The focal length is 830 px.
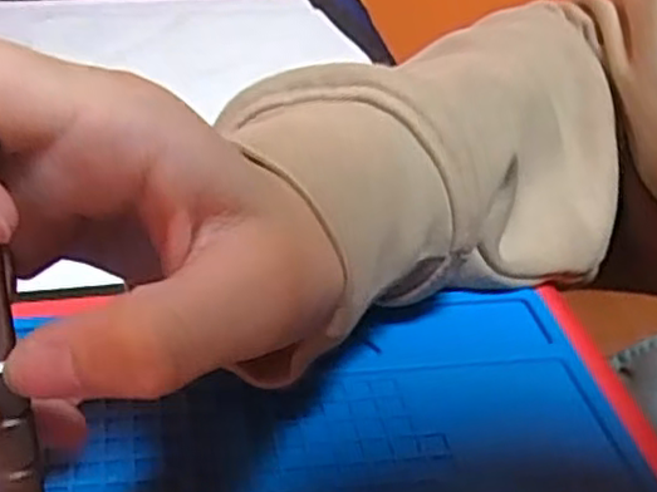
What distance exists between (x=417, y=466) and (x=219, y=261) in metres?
0.101

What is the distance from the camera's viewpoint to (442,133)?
0.823ft

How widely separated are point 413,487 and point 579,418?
5.7cm

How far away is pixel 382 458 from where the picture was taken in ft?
0.740

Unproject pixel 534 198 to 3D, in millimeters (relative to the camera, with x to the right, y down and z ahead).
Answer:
(71, -16, 302)

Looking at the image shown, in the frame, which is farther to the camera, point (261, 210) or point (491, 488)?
point (491, 488)

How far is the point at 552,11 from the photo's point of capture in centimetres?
36.2

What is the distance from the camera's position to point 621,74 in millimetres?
339

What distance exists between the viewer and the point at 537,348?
0.268 metres

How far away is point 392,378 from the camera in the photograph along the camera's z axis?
0.252 metres

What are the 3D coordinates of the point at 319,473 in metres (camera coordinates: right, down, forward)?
(-0.002, 0.061, 0.218)

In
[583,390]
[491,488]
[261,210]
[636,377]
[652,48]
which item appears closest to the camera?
[261,210]

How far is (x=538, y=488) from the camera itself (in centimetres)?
22.0

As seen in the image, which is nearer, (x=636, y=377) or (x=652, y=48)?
(x=652, y=48)

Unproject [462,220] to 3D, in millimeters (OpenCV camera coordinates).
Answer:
(39, -7, 251)

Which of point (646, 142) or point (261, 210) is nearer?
point (261, 210)

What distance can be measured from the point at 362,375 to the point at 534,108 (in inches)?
4.84

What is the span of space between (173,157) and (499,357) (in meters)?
0.150

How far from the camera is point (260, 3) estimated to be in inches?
20.80

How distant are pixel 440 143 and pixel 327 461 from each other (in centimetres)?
9.7

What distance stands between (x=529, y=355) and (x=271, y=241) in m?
0.130

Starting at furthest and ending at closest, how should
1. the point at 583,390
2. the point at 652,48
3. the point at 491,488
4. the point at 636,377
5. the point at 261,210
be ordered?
the point at 636,377 > the point at 652,48 > the point at 583,390 > the point at 491,488 > the point at 261,210

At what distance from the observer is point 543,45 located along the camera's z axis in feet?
1.148
